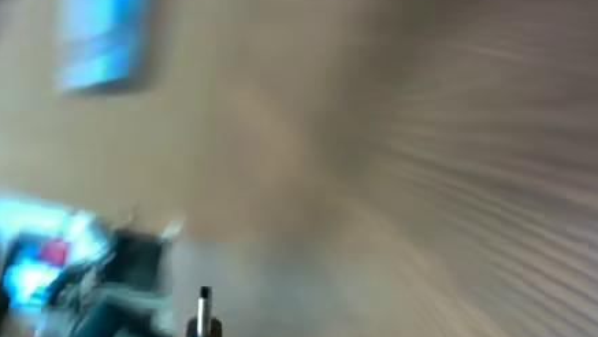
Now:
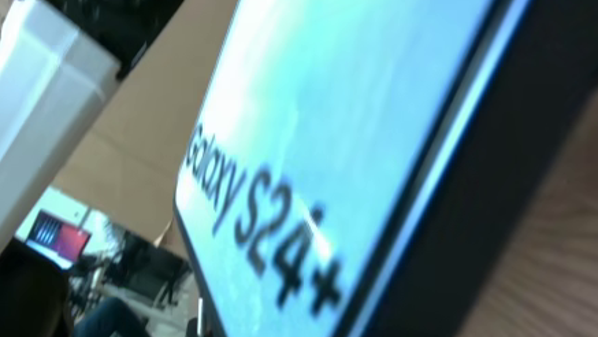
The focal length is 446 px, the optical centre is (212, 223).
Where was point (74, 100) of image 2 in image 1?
moved
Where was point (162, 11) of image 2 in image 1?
moved
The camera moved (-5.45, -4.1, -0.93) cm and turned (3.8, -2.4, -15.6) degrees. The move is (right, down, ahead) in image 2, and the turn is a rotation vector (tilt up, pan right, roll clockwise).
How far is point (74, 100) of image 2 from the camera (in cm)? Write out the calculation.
Same point in image 1: it moved, so can't triangulate
Estimated depth: about 21.4 cm
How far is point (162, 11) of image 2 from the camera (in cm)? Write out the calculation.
Same point in image 1: it moved, so can't triangulate
Estimated depth: about 19.0 cm
